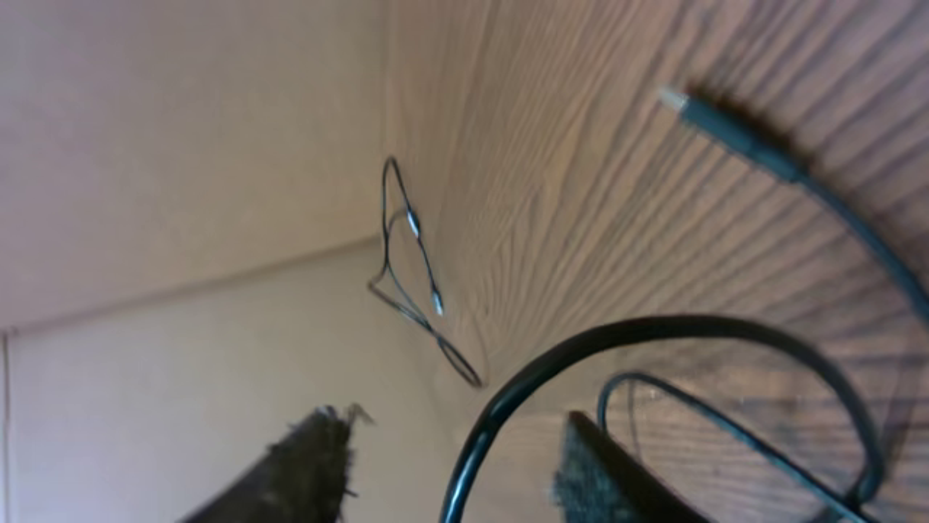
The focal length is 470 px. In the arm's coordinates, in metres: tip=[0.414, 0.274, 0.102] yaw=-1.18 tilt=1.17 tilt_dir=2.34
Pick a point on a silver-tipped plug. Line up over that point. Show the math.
Silver-tipped plug: pixel (672, 99)
Where the gripper would land: (834, 267)
Error right in the image: about -0.071 m
Error up in the image: about 0.017 m
Image right, in the arm's axes = (cos(yaw), sin(yaw)) = (cos(-1.18), sin(-1.18)) = (0.381, -0.925)
Image up, in the arm's axes = (-sin(yaw), cos(yaw)) = (0.925, 0.381)
Move = error right * image right + error up * image up = -0.071 * (0.381, -0.925) + 0.017 * (0.925, 0.381) = (-0.011, 0.072) m
Target = tip + move = (0.414, 0.274) + (-0.011, 0.072) = (0.403, 0.346) m
Distance to move = sqrt((-0.011)^2 + 0.072^2) = 0.073 m
Lined up already (within 0.02 m)? 0.073 >= 0.02, so no
